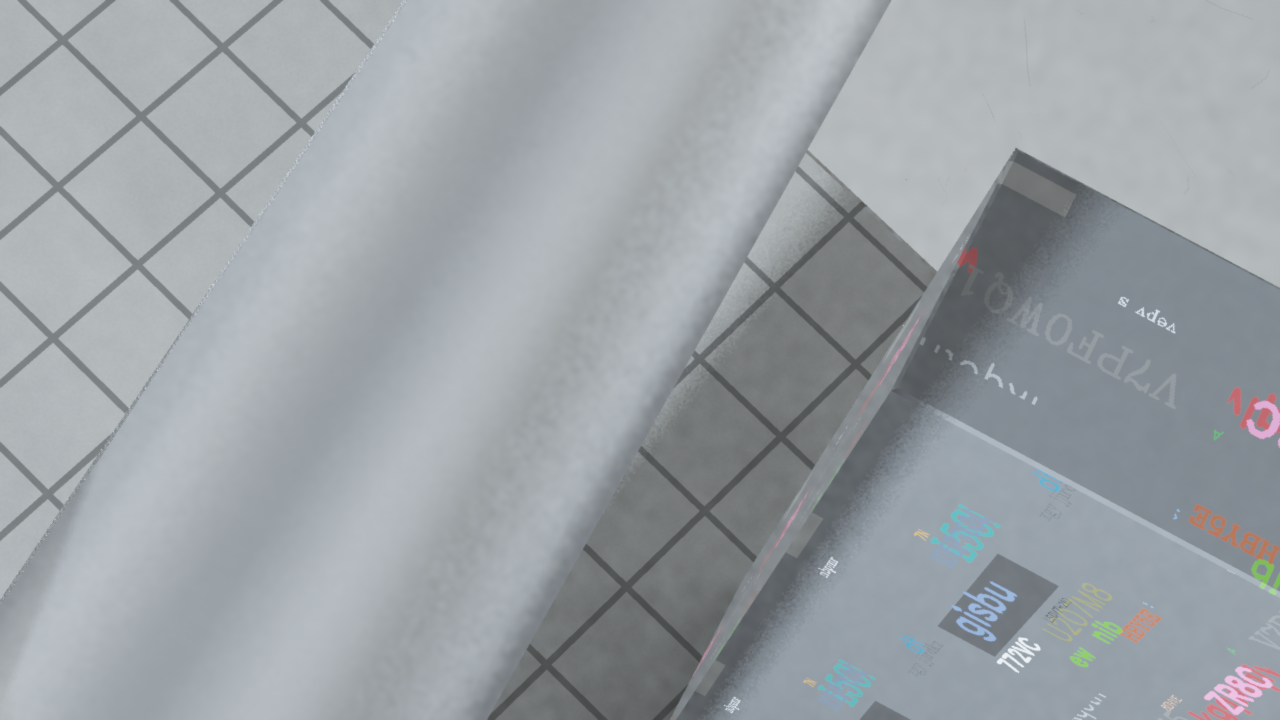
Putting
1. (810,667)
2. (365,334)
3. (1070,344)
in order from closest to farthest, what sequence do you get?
(365,334)
(1070,344)
(810,667)

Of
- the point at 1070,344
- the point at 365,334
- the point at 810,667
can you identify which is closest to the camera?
the point at 365,334

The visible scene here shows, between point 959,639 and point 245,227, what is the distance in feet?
0.964

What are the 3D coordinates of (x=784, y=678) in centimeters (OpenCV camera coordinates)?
(3.4, 7.5, 86.7)

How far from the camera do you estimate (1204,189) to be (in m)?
1.398

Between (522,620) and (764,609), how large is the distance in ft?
1.359

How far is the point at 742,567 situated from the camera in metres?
0.998

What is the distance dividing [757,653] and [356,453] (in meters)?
0.461

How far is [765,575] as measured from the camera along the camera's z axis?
0.844m

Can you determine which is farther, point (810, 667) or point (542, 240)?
point (810, 667)

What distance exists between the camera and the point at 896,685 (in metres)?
0.836

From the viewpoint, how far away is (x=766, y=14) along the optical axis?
0.458 meters

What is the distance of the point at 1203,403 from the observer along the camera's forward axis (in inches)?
28.03

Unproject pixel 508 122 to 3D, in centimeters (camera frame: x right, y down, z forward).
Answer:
(-1.5, -2.8, 43.5)

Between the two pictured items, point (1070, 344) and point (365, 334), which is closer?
point (365, 334)

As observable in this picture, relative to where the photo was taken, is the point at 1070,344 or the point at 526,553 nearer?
the point at 526,553

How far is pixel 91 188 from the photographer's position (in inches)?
39.60

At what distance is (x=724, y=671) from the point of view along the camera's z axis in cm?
88.2

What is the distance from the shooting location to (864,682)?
84.4cm

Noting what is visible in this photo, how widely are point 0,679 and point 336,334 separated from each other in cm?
5.5

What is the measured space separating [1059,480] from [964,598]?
0.077m

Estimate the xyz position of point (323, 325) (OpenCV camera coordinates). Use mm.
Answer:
(-36, -4, 417)
